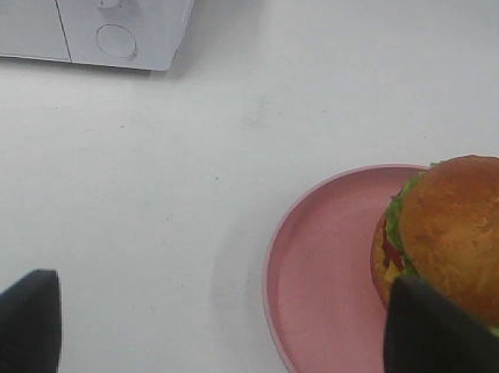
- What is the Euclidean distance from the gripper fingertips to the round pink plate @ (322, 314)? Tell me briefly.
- Close to 28.0 centimetres.
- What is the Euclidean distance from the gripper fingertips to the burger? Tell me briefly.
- Close to 23.5 centimetres.
